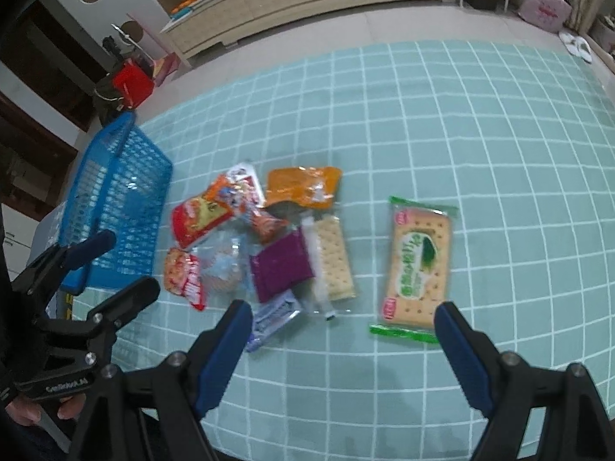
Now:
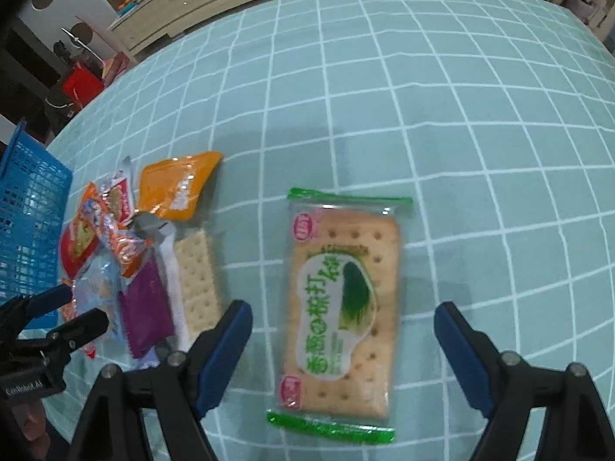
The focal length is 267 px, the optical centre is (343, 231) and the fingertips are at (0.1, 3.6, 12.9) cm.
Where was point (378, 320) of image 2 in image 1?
[439, 268]
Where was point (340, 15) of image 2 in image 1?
[410, 73]
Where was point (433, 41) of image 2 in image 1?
[473, 104]
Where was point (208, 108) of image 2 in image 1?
[323, 135]
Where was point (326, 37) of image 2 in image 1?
[403, 93]
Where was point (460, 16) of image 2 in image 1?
[493, 80]
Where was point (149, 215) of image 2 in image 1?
[291, 203]
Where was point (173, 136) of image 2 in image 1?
[295, 151]
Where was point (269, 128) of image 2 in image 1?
[372, 157]
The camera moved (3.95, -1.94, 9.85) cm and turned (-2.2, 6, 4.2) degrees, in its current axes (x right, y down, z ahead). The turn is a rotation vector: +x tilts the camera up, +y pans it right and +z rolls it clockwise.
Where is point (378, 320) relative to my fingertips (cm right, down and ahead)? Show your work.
Same point in image 1: (439, 268)
Lens distortion: small
With the camera's turn undone = (439, 268) rotated by (2.2, -6, -4.2) degrees = (410, 251)
Shift in y = 251 − 320 = -69 px
Pixels from centre = 251 − 231 = 20 px
Depth = (focal length × move down − pixels from centre × move ahead) ÷ shift = (267 × (-1.94) − 20 × 9.85) ÷ (-69) = (-517.98 − 197) ÷ (-69) = -714.98 ÷ (-69) = 10.4 cm
Right of the camera = (x − centre x) × depth ÷ focal length = (378 − 343) × 10.4 ÷ 267 = 1.4 cm
Down from the camera = (y − centre y) × depth ÷ focal length = (320 − 231) × 10.4 ÷ 267 = 3.5 cm
Offset = (right, down, depth) − fingertips = (1.4, 3.5, 10.4) − (0.1, 3.6, 12.9) = (1.3, -0.1, -2.5) cm
Between the fingers? yes
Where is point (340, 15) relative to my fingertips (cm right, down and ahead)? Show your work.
Same point in image 1: (410, 73)
Lens distortion: too large to triangulate
Depth by eye ≈ 16.8 cm
Right of the camera ≈ -0.3 cm
Down from the camera ≈ -18.1 cm
Offset = (right, down, depth) − fingertips = (-0.3, -18.1, 16.8) − (0.1, 3.6, 12.9) = (-0.4, -21.7, 3.9) cm
Between the fingers? no
